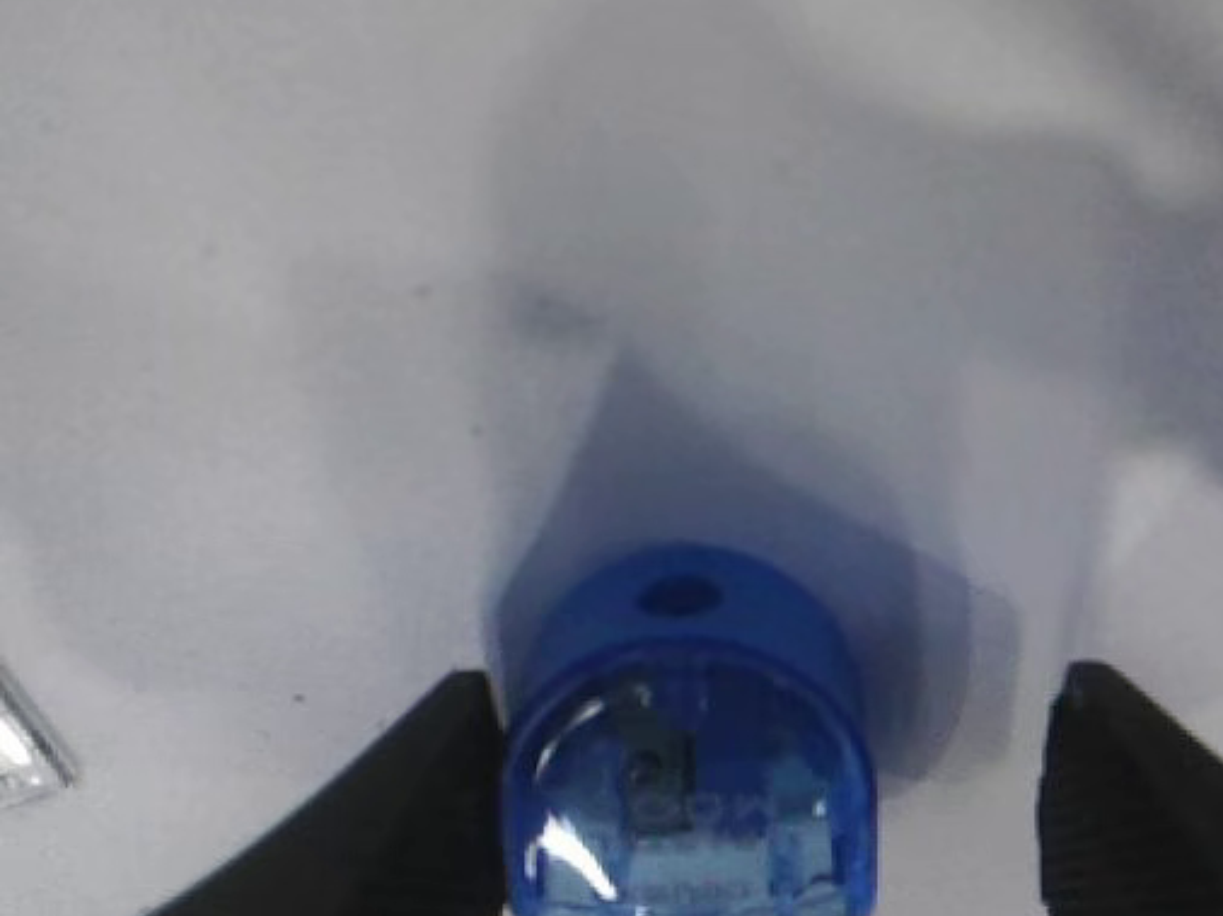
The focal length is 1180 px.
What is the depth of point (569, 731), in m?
0.106
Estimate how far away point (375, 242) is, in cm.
10.8
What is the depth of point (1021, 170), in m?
0.105
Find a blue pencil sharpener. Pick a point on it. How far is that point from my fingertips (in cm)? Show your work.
Where the fingertips would meet: pixel (766, 701), depth ≈ 12.1 cm
Blue pencil sharpener: pixel (690, 777), depth ≈ 10.8 cm
Forward = object depth - fingertip depth = 10.8 - 12.1 = -1.3 cm
Right of the fingertips ≈ -0.7 cm
Down from the fingertips ≈ 0.4 cm
Total distance = √(forward² + right² + down²) = √((-1.3)² + (-0.7)² + 0.4²) = 1.5 cm
